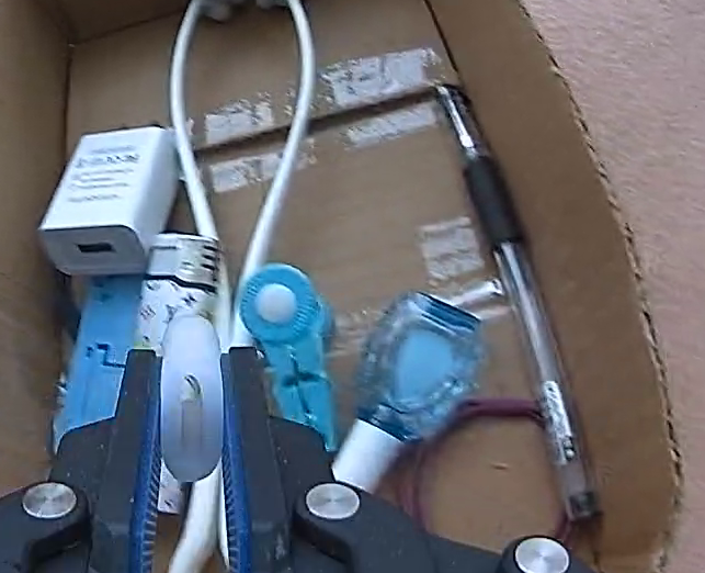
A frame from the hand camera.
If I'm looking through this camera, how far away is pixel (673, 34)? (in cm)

About 23.3 centimetres from the camera.

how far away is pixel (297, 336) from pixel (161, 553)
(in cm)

About 7.9 centimetres, straight-line.

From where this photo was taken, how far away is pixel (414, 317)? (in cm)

Around 18.7 centimetres.

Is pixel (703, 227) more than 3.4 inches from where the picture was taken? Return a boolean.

true

